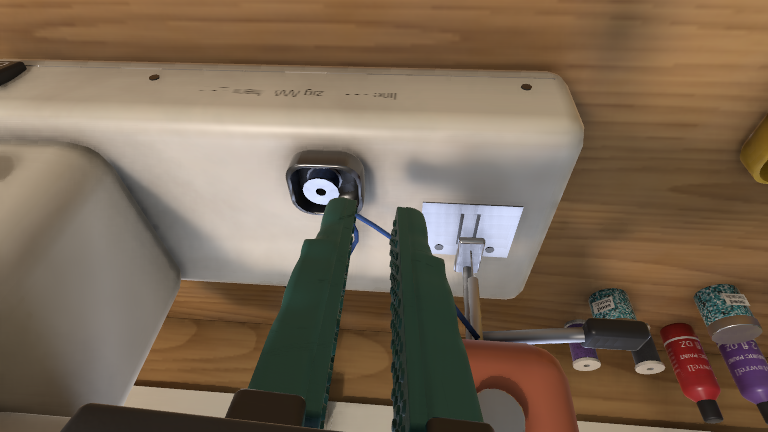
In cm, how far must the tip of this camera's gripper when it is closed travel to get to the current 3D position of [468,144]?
8.2

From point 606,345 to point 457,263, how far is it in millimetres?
91

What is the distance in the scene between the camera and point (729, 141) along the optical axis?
0.286 metres

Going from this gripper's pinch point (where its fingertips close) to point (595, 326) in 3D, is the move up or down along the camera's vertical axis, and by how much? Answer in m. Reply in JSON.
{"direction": "down", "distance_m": 0.053}

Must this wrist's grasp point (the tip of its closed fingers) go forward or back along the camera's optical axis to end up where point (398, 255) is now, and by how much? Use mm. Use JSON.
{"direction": "back", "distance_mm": 34}

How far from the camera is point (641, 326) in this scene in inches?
8.19

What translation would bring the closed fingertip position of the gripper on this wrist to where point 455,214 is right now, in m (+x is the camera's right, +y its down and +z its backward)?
(0.048, -0.003, -0.090)

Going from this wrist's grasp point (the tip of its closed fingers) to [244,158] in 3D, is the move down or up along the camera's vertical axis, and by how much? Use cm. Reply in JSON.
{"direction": "up", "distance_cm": 3.5}

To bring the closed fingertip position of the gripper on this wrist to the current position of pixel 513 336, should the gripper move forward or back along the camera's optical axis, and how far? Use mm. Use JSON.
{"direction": "forward", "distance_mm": 55}

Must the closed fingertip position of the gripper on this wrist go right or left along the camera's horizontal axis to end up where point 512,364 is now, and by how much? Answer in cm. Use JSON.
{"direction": "right", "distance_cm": 5.9}

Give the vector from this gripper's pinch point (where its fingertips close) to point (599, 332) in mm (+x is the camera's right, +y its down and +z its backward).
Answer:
(111, 56, -39)

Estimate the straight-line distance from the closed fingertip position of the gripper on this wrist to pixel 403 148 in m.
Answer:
0.071

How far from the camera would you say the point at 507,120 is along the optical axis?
0.715ft

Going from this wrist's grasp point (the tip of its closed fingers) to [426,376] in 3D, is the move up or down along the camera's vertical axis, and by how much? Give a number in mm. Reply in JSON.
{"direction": "down", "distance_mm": 30}

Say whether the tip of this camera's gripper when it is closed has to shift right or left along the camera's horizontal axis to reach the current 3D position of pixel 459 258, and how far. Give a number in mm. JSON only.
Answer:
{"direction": "right", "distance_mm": 51}

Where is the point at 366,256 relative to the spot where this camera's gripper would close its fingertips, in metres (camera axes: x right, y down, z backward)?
(-0.009, 0.027, -0.132)

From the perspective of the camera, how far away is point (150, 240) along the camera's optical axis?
0.943 ft

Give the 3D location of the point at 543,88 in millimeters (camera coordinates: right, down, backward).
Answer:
(90, -72, -236)
